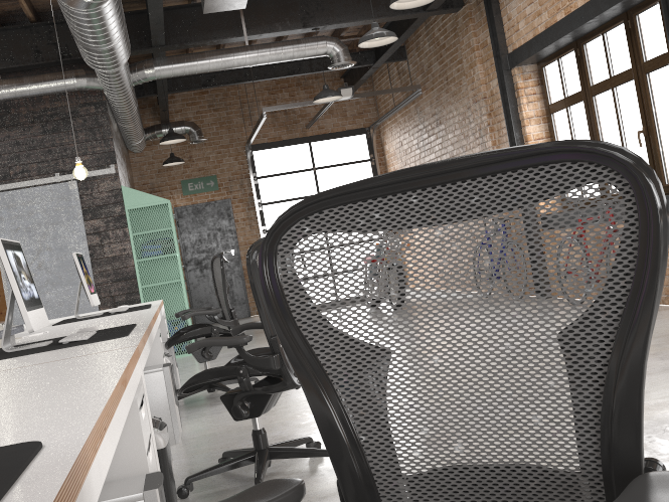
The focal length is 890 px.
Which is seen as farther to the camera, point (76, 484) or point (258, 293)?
point (258, 293)

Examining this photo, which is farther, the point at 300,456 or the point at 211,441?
the point at 211,441

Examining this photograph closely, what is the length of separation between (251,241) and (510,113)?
6.79 meters

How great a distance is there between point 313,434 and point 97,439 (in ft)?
11.4

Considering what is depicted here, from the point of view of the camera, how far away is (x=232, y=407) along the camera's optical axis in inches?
154

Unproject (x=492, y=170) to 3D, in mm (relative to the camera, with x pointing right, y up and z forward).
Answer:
(213, 109, 1203)

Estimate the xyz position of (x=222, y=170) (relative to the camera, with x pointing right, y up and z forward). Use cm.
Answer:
(-196, 141, 1556)

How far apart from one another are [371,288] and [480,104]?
9810 millimetres

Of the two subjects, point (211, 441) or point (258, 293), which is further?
point (211, 441)

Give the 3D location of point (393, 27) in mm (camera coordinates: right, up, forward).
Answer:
(822, 3098, 12308)

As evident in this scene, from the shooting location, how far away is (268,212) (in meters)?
15.7

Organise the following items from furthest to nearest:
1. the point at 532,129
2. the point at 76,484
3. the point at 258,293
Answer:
the point at 532,129
the point at 258,293
the point at 76,484

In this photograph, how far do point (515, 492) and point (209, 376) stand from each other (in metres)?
2.76

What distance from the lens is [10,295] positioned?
387cm

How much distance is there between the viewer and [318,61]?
13.4 meters

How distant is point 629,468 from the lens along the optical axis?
43.3 inches

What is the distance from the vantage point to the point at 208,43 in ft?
34.0

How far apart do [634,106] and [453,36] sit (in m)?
3.91

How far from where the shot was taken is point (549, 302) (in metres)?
1.16

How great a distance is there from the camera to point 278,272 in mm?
1343

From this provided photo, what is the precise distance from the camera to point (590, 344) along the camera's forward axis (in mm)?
1124

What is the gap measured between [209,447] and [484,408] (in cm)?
396

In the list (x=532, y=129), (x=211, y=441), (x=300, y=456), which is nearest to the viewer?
(x=300, y=456)
